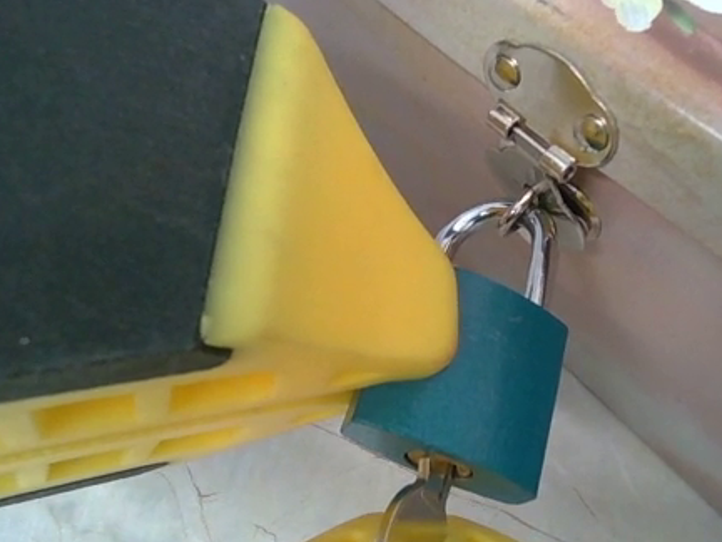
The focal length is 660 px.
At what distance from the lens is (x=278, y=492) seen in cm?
14.2

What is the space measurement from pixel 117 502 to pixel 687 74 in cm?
13.8

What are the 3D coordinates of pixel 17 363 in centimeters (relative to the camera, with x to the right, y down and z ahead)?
(-2.1, 0.6, 4.0)

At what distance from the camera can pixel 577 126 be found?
0.09 m

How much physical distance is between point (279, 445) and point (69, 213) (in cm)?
11.1

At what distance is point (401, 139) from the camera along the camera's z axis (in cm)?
14.4

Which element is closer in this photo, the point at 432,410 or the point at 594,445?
the point at 432,410

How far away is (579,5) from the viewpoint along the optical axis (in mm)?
84

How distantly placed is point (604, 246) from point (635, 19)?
34mm

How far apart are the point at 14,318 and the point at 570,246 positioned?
85 millimetres

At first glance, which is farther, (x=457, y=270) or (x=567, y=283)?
(x=567, y=283)

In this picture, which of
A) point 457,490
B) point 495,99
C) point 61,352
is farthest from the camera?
point 457,490

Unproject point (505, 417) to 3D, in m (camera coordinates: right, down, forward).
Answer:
(0.017, 0.017, 0.076)

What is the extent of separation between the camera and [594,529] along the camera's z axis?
0.421ft

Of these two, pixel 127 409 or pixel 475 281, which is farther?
pixel 475 281

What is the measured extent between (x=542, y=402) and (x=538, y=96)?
4.2 cm

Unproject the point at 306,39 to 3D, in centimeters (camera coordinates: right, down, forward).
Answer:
(-0.5, -2.1, 6.2)

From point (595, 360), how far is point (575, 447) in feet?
0.07

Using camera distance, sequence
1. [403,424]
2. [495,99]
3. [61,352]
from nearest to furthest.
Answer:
[61,352]
[403,424]
[495,99]

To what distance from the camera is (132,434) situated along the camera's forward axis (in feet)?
0.20

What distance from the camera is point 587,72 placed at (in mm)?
81

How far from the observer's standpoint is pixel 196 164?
0.05 metres

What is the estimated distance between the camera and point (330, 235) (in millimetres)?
59
